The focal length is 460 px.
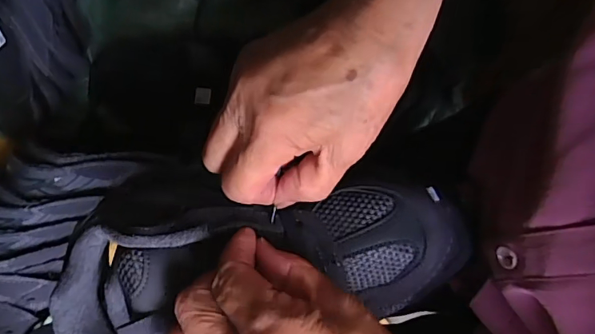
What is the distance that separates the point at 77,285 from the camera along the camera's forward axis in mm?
265

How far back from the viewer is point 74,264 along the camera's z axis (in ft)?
0.876

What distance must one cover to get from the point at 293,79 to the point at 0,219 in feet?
1.735

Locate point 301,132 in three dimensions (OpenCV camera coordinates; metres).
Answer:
(0.001, -0.016, 0.222)

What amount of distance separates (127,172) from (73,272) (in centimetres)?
40.3

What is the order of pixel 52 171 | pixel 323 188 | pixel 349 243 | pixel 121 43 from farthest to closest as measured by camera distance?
pixel 121 43
pixel 52 171
pixel 349 243
pixel 323 188

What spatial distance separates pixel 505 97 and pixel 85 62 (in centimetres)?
63.2

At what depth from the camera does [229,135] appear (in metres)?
0.242

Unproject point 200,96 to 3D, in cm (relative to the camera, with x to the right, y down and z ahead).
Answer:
(-16.7, -12.1, 77.8)

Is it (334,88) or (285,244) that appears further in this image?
(285,244)

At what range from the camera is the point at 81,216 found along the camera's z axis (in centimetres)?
63.3

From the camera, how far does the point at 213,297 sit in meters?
0.226

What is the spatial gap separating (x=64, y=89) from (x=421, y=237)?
63.5 cm

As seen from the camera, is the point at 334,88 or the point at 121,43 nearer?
the point at 334,88

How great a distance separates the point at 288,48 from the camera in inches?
9.17

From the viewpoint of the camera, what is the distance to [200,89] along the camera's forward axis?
0.780 meters

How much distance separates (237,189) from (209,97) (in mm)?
570

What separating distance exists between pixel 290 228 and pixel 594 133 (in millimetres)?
163

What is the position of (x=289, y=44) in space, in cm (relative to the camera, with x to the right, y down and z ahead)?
(-0.5, -6.1, 23.5)

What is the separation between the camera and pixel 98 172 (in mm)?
620

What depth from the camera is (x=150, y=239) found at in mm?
240

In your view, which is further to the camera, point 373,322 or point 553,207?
point 553,207

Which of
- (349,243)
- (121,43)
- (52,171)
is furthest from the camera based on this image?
(121,43)
